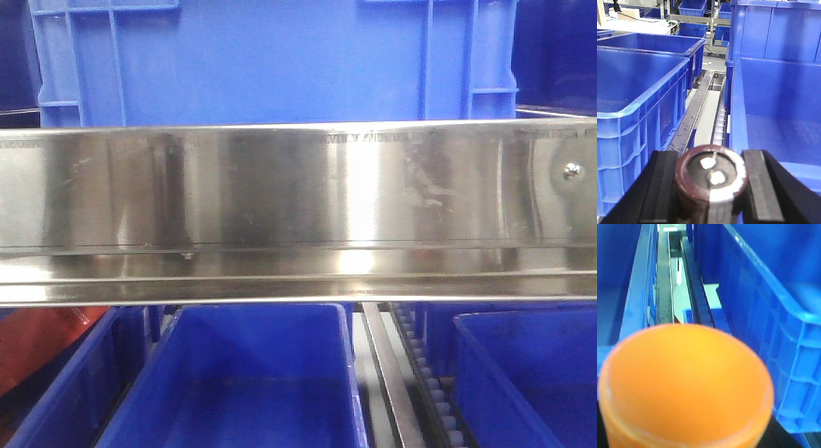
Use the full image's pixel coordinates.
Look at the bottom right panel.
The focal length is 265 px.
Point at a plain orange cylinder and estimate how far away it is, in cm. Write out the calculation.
Position in the image: (686, 385)
Opposite edges: (598, 402), (773, 402)
Size in pixels = 773 - 598 = 175 px
Actual size ≈ 4.7 cm
Depth = focal length × actual size / size in pixels = 265 × 4.7 / 175 = 7.1 cm
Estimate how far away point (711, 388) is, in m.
0.073
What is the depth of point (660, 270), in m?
0.656
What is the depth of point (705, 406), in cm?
7.0
